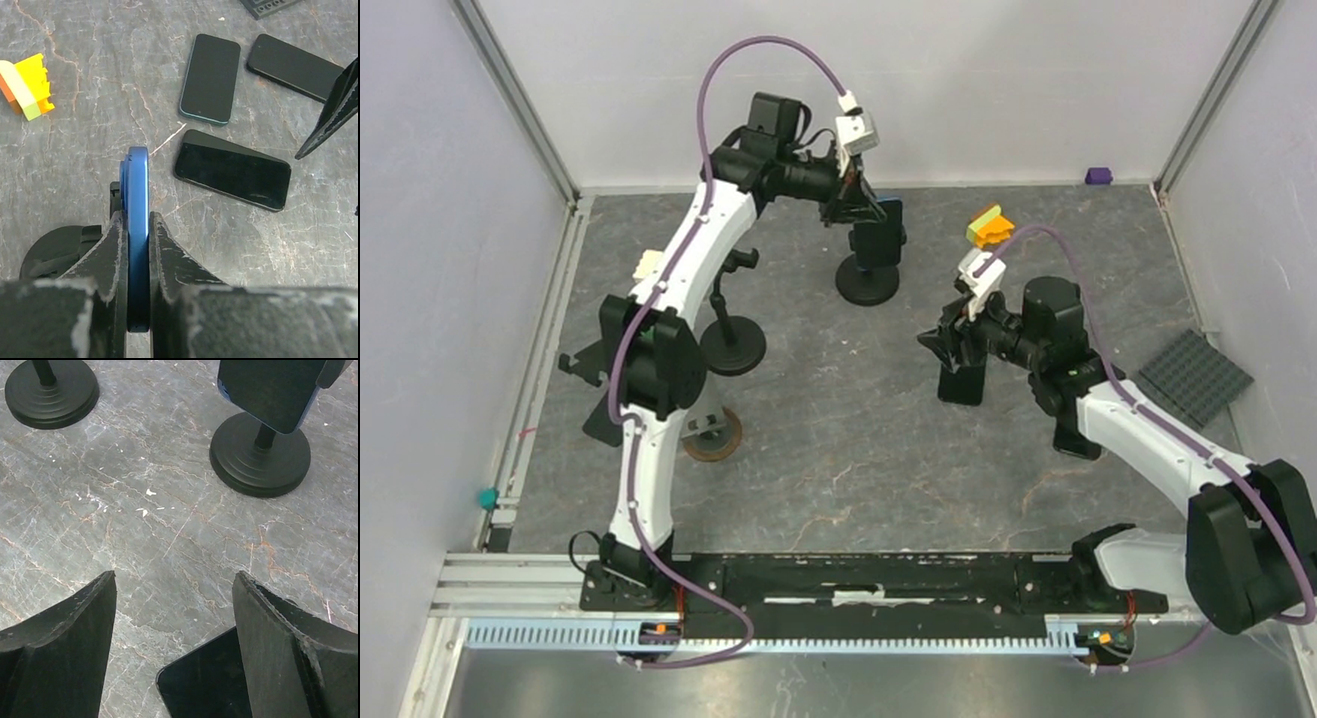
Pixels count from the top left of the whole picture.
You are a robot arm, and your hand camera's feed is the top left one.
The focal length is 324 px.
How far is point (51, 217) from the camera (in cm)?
37.8
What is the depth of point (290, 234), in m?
0.395
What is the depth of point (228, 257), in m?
0.379
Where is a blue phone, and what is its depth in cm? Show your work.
Pixel: (136, 179)
Edges: (133, 147), (137, 332)
Span in pixels = sqrt((137 - 133)^2 + (332 - 147)^2) = 185 px
Physical span: about 6.6 cm
Depth = focal length * physical span / span in pixels = 324 * 6.6 / 185 = 11.6 cm
